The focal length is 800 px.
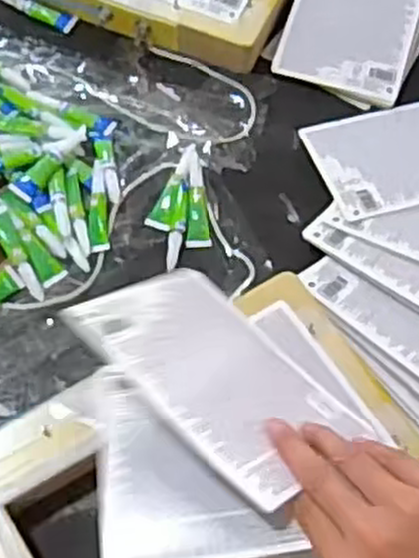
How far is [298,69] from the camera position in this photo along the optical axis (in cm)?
72.2

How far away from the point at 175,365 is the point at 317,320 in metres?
0.152

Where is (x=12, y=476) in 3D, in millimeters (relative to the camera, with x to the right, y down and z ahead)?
(-128, 128, 517)

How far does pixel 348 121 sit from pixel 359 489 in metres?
0.391

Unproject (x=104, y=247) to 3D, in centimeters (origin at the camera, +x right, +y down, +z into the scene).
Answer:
(-8.3, -2.5, 63.0)

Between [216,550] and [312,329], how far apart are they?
0.656ft

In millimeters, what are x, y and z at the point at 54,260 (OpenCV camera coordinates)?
(-121, -14, 622)

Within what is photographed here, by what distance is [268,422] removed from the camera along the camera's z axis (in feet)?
1.486

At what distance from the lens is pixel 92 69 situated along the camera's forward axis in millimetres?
724

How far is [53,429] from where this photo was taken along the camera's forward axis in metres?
0.531

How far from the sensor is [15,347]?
59.8 centimetres

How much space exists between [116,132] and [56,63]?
0.097 metres

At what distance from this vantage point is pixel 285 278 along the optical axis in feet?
1.955

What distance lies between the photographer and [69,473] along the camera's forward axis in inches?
20.49

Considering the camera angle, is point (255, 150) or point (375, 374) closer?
point (375, 374)

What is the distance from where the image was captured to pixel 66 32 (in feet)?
2.433

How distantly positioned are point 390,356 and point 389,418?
5.3 centimetres

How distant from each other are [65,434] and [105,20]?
1.300 feet

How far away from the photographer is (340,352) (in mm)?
564
